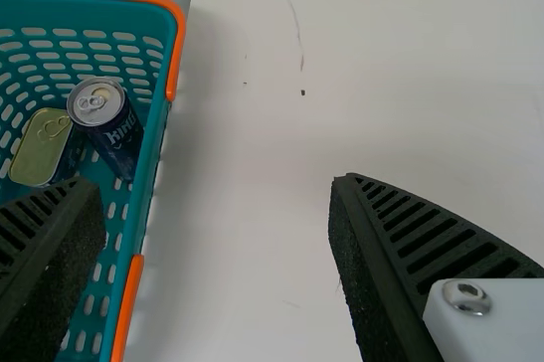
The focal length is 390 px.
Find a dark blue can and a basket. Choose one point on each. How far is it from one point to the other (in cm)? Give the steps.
Dark blue can: pixel (99, 109), depth ≈ 36.1 cm
Basket: pixel (9, 48), depth ≈ 44.0 cm
Difference in the image plane ≈ 15.6 cm
Depth difference = 44.0 - 36.1 = 7.9 cm
Distance = sqrt(difference in the image plane^2 + depth difference^2) = sqrt(15.6^2 + 7.9^2) = 17.5 cm
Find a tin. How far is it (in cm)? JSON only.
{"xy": [47, 156], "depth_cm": 44.7}
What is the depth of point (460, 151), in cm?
35.8
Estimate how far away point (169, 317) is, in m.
0.301
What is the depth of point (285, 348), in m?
0.291
